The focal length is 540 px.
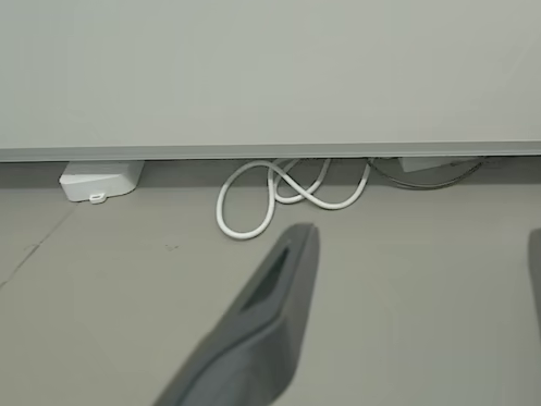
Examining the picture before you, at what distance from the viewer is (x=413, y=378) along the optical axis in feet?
1.565

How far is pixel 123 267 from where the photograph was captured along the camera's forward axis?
2.301ft

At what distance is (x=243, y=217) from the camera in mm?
723

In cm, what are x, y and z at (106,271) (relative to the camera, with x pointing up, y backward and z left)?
(-8.2, -70.2, 18.7)

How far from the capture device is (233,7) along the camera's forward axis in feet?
1.947

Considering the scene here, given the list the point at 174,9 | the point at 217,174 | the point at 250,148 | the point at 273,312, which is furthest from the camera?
the point at 217,174

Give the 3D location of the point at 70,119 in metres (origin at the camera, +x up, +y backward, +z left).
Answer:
(0.103, -0.757, 0.241)

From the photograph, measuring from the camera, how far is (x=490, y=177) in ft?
2.190

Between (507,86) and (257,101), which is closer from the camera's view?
(507,86)

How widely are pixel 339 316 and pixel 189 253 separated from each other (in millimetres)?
219

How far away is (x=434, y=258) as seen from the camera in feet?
1.910

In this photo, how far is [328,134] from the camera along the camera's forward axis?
2.166 ft

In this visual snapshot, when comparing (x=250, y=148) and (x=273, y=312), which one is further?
(x=250, y=148)

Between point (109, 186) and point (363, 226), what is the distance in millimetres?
368

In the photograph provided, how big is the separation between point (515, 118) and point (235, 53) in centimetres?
32.3

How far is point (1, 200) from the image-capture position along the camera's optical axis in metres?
0.877

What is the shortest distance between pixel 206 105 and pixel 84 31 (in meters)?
0.146
